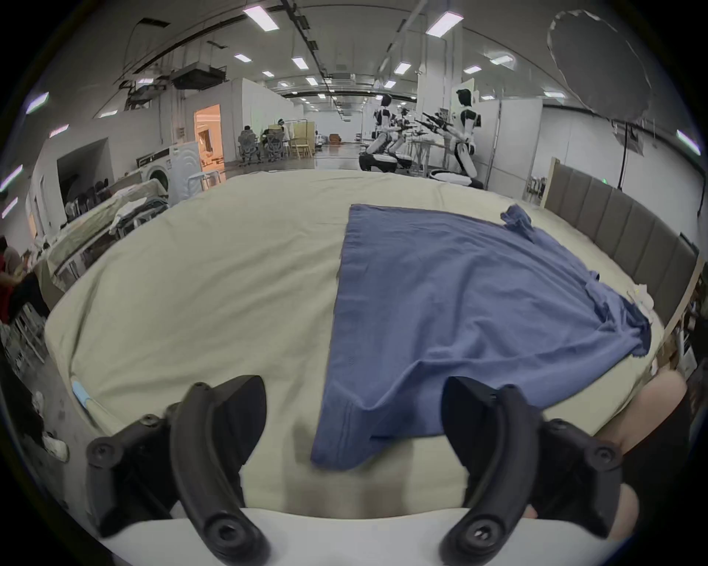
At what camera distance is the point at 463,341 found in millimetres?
173

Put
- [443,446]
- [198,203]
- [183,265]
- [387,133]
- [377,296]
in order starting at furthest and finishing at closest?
[387,133] > [198,203] > [183,265] > [377,296] > [443,446]

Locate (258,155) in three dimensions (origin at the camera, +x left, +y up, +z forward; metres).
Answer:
(2.977, 3.979, 5.266)

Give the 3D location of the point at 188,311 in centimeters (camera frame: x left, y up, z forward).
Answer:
(19.1, -3.2, 19.0)

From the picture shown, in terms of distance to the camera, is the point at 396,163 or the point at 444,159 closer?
the point at 396,163

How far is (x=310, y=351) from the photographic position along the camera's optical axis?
6.66 inches

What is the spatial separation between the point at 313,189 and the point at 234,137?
24.353 feet

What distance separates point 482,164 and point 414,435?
4.261 meters

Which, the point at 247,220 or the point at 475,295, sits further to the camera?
the point at 247,220

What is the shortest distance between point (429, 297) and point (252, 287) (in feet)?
0.664

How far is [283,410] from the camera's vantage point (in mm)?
127

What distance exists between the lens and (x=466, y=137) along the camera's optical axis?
1886 mm

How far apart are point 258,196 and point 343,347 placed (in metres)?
0.560

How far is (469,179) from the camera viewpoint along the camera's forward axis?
2262mm

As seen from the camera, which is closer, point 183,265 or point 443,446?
point 443,446

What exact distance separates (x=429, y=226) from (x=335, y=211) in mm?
196

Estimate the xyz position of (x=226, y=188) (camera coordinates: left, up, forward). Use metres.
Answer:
(0.527, 0.393, 0.700)

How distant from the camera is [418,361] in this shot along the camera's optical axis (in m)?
0.154

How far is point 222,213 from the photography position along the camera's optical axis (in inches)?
17.34

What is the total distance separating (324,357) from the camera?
16.6cm

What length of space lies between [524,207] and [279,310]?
1203 mm

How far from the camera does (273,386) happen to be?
0.141 m

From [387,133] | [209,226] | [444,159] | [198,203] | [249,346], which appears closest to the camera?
[249,346]
